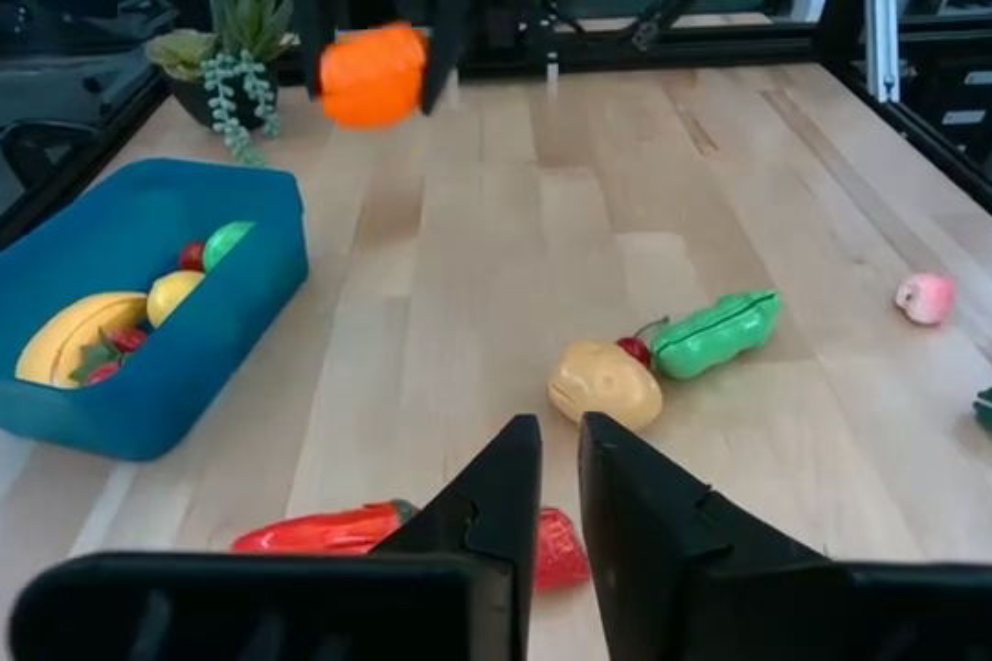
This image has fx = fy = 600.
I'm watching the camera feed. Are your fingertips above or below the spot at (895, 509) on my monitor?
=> Above
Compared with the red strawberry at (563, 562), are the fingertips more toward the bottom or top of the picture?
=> Top
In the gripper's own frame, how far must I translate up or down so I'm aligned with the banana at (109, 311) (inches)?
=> Down 1.8 in
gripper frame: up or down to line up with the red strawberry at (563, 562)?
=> Down
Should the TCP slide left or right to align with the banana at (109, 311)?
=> Left
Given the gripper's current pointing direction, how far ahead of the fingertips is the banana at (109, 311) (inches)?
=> 8.9 in
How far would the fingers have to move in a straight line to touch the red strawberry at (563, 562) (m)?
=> 0.143 m
